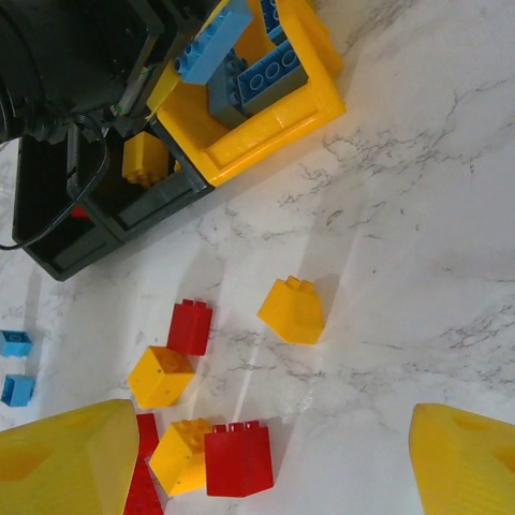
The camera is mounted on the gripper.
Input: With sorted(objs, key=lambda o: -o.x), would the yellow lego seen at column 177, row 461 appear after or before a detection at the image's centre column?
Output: after
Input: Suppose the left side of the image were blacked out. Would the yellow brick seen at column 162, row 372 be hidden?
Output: yes
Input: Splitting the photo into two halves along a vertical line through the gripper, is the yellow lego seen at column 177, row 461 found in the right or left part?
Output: left
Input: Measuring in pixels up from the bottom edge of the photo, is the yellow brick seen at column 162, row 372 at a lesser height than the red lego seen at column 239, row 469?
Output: no
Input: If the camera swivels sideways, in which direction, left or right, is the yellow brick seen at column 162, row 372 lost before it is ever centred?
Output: right
